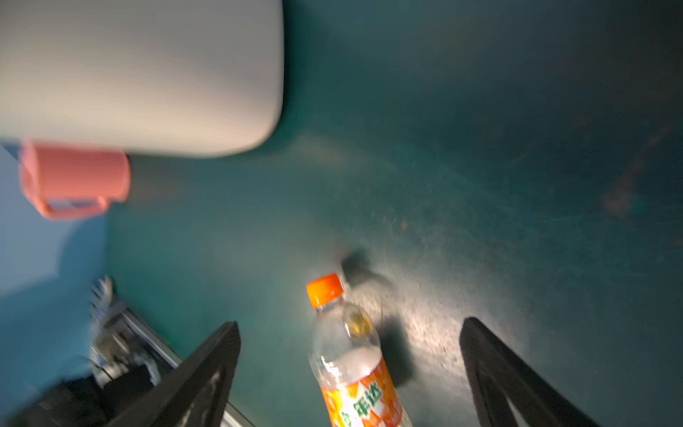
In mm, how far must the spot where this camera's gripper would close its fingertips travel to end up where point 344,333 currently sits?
106

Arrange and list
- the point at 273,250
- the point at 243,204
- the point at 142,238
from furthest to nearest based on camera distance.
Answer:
the point at 142,238 → the point at 243,204 → the point at 273,250

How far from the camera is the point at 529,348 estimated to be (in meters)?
0.171

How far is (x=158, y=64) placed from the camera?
155 millimetres

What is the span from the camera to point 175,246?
402 mm

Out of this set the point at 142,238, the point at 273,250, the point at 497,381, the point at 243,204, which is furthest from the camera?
the point at 142,238

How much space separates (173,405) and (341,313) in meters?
0.145

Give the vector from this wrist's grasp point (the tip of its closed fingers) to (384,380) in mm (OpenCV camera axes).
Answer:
(34, 84, 91)

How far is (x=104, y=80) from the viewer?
0.139 m

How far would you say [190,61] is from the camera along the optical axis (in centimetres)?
17.1

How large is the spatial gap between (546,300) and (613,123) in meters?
0.116

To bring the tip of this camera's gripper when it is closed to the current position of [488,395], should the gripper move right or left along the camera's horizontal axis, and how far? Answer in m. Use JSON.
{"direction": "right", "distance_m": 0.049}

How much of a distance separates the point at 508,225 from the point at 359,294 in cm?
14.0

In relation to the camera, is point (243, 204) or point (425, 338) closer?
point (425, 338)

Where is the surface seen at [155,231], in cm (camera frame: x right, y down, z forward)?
(-34.3, 6.1, 43.8)

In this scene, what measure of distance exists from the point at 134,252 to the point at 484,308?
605 mm

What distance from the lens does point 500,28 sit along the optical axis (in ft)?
0.583

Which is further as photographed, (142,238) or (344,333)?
(142,238)

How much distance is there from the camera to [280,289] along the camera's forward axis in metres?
0.287

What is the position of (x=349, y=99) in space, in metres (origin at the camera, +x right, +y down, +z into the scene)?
(0.007, -0.090, 0.239)

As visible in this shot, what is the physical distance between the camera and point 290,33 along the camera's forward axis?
275mm

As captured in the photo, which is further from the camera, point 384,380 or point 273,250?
point 273,250

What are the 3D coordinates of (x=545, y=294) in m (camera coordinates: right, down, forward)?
(0.142, 0.065, 0.166)

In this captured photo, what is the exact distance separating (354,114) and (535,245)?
18.0cm

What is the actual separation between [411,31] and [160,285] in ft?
1.742

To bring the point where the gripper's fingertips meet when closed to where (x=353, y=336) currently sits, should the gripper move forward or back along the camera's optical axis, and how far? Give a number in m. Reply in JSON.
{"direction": "forward", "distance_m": 0.093}

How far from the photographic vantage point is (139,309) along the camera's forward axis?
1.548 feet
